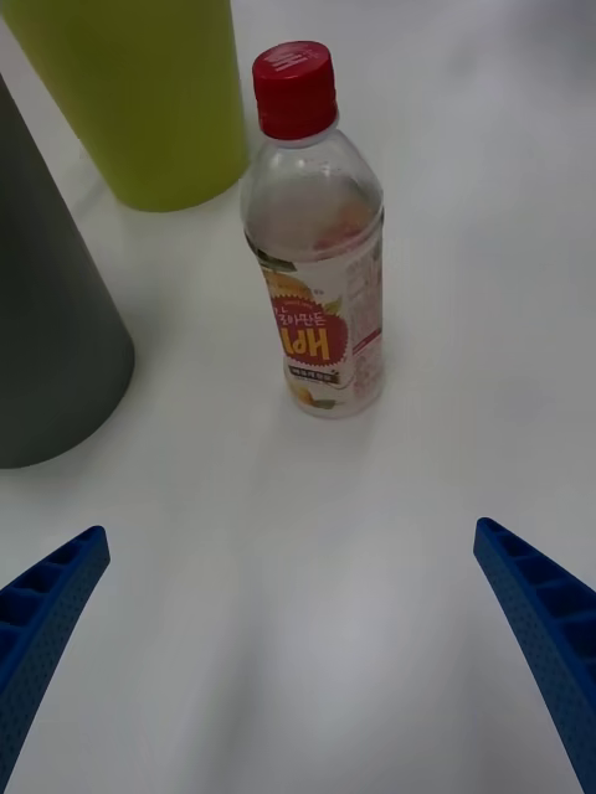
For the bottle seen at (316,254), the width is 6 centimeters.
